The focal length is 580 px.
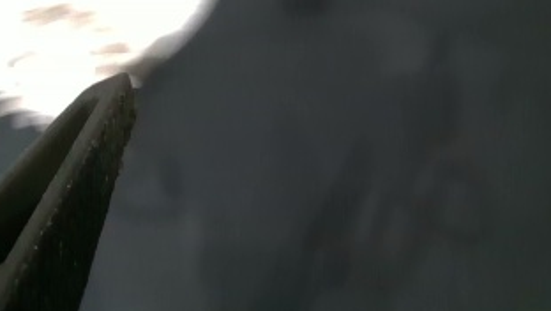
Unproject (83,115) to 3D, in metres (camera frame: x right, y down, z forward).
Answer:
(-0.037, -0.008, 0.114)

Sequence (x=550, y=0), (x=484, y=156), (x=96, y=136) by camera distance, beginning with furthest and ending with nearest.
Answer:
(x=484, y=156), (x=550, y=0), (x=96, y=136)

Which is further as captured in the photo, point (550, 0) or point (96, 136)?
point (550, 0)

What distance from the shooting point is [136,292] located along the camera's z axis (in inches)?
10.61

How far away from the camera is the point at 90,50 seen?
22.4cm

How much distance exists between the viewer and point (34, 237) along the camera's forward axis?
0.084m

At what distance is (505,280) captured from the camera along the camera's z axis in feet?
0.894

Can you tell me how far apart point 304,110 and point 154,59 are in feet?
0.212

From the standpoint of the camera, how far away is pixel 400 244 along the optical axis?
26.5 cm

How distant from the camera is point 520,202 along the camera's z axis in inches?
10.16

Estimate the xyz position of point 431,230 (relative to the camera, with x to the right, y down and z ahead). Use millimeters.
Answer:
(72, 34, 262)

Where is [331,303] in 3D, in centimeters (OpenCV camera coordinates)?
(2.7, 6.9, 27.5)

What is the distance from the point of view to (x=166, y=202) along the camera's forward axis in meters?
0.254

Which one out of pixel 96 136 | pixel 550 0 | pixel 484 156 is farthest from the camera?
pixel 484 156

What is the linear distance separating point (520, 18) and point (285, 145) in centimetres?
11.1

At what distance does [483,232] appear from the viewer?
26.3cm

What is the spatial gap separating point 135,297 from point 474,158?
0.544ft

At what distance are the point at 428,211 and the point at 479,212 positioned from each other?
2.4 centimetres

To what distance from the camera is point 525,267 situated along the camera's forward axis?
27.0cm

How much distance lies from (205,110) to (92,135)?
0.437 feet

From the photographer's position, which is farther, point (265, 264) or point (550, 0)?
point (265, 264)

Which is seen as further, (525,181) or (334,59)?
(525,181)

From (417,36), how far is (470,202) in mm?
81
